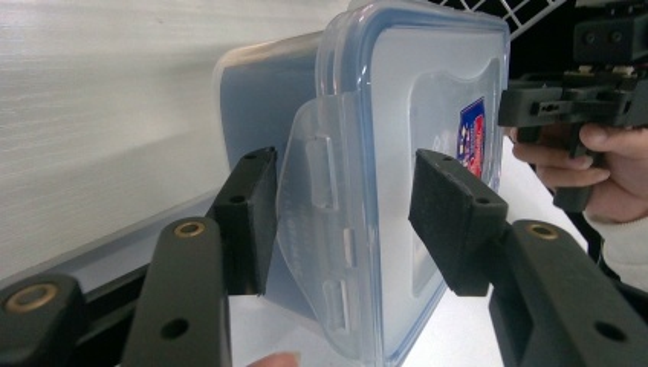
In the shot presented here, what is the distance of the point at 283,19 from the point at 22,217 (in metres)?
0.22

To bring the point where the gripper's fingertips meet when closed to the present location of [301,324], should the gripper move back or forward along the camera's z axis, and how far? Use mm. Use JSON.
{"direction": "forward", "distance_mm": 51}

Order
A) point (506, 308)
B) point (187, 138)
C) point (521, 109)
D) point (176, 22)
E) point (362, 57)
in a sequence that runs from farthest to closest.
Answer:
1. point (521, 109)
2. point (176, 22)
3. point (187, 138)
4. point (362, 57)
5. point (506, 308)

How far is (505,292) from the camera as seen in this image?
72 millimetres

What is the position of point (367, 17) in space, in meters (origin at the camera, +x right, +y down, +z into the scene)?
(0.012, -0.047, 0.093)

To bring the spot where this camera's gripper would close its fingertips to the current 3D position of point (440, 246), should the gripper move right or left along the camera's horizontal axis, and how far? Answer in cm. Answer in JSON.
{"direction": "right", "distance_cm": 2.8}

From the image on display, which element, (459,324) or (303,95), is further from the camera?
(459,324)

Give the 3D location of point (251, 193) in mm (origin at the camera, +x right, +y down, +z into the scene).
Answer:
(-18, 2, 83)

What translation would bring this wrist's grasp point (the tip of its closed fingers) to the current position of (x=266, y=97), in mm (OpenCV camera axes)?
(-25, -26, 9)

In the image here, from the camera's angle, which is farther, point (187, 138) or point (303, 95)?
point (187, 138)

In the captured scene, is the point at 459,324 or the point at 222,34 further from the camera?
the point at 459,324

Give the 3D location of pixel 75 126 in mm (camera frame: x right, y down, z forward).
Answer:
(-95, -22, 126)

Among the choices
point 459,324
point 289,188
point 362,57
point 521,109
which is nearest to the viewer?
point 362,57

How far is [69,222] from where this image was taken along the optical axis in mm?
111

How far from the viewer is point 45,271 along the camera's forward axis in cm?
10.9

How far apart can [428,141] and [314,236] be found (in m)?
0.08

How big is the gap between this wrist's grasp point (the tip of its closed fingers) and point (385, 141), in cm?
1.9

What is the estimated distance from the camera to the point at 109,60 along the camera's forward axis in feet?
0.49

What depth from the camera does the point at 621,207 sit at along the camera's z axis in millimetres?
273

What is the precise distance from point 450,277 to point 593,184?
266 mm

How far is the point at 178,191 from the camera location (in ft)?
0.46

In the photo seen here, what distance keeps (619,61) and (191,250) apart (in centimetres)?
31.6

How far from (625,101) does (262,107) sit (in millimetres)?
238

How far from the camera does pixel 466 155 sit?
0.21 meters

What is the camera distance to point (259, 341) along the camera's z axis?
14.6cm

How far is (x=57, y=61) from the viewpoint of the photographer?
13.3 centimetres

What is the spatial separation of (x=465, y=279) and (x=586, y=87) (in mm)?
223
